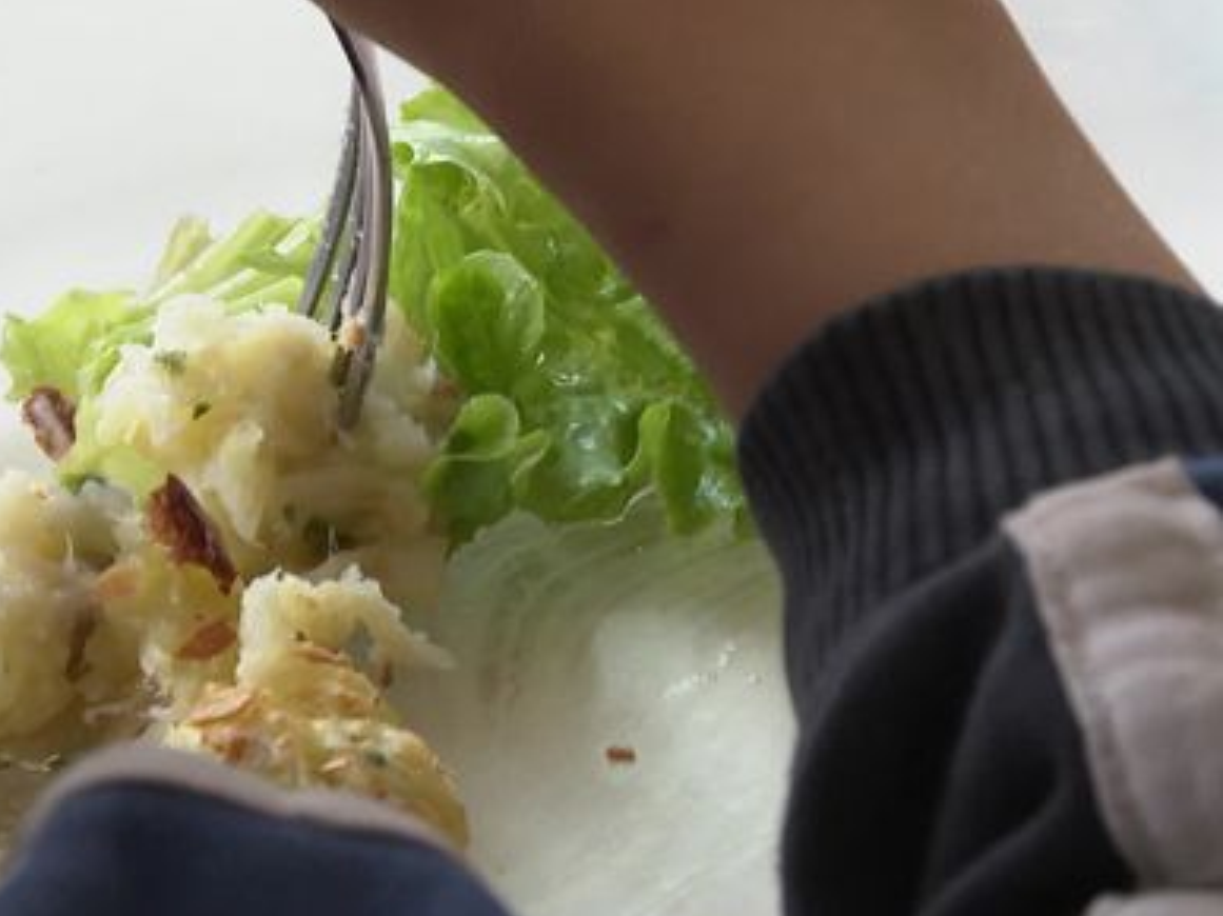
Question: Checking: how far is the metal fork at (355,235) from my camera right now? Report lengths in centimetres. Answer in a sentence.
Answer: Relative to the camera, the metal fork at (355,235) sits at a depth of 55.9 cm.

